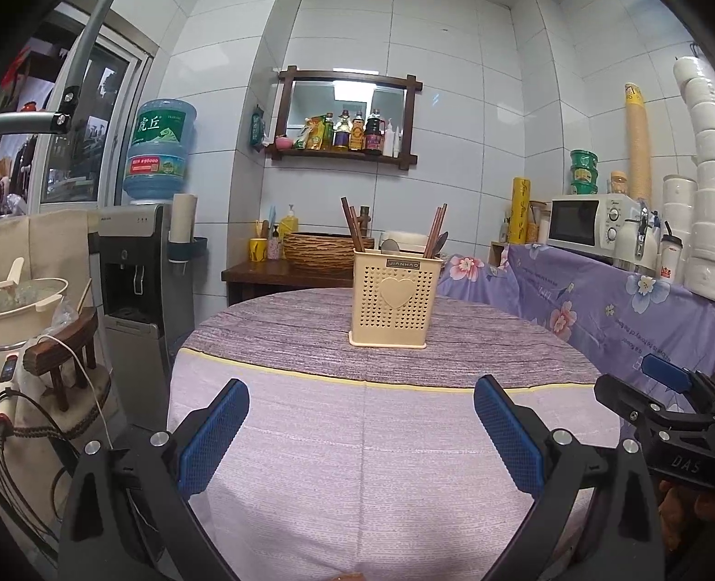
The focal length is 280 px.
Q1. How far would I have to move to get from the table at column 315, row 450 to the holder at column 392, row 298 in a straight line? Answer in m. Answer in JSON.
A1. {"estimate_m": 0.274}

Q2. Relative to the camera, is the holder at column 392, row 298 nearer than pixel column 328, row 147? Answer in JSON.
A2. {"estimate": true}

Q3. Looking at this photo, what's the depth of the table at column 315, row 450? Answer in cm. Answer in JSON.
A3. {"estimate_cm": 22.8}

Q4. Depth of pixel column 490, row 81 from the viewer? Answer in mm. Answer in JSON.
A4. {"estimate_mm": 1244}

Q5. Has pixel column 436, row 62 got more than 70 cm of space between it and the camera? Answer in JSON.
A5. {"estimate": true}

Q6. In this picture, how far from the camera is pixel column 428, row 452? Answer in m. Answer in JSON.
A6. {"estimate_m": 0.233}

